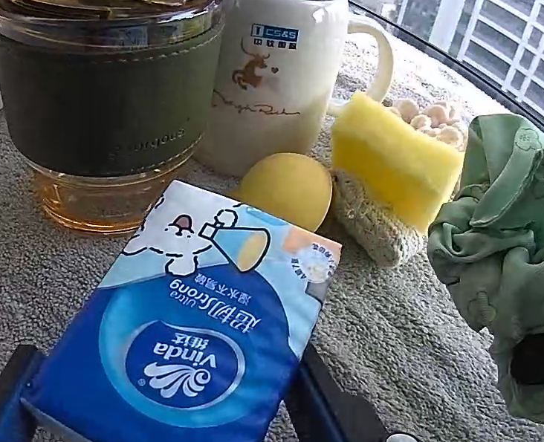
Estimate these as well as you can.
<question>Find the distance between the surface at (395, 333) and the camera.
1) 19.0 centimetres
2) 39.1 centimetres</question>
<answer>1</answer>
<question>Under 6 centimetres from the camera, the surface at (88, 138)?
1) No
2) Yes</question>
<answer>1</answer>
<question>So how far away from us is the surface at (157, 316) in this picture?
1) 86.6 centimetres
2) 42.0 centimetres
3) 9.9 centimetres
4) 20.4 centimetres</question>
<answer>3</answer>
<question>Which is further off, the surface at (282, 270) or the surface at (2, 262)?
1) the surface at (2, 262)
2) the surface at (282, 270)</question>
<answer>1</answer>
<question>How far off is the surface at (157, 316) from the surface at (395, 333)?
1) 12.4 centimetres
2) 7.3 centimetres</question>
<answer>1</answer>
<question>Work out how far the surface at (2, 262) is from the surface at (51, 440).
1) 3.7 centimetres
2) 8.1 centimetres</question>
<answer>2</answer>
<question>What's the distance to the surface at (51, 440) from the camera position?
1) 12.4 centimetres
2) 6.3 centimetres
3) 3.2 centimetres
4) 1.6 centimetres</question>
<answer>1</answer>
